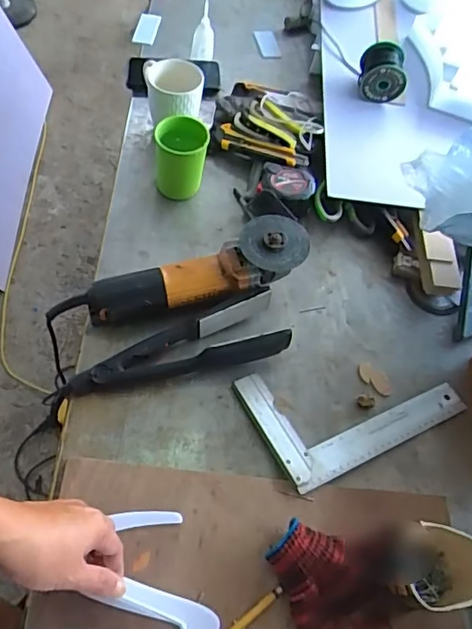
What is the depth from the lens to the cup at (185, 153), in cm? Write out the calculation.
Edge pixels: (182, 115), (182, 201)
True size across the line of sight ≈ 12.8 cm
Apparent size = 201 − 115 = 86 px
Focal length ≈ 530 px
Depth = focal length × true size ÷ apparent size = 530 × 12.8 ÷ 86 = 78.9 cm
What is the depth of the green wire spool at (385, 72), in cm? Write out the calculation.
Edge pixels: (383, 41), (383, 103)
True size across the line of sight ≈ 10.3 cm
Apparent size = 103 − 41 = 62 px
Depth = focal length × true size ÷ apparent size = 530 × 10.3 ÷ 62 = 88.0 cm
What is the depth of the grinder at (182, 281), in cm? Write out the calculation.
Edge pixels: (48, 323), (299, 223)
True size across the line of sight ≈ 34.4 cm
Apparent size = √((299 − 48)² + (323 − 223)²) = 270 px
Depth = focal length × true size ÷ apparent size = 530 × 34.4 ÷ 270 = 67.5 cm
